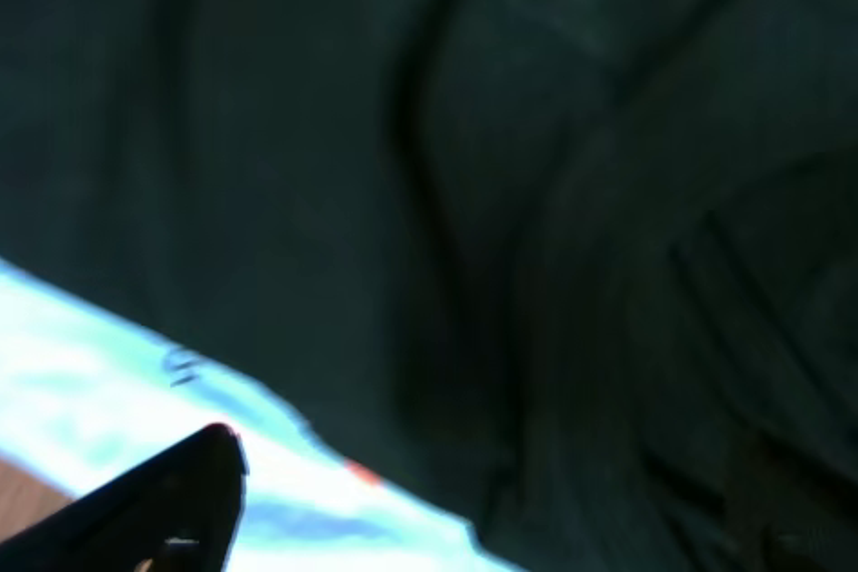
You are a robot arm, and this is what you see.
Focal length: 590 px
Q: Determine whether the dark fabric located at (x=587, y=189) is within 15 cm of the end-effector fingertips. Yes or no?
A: Yes
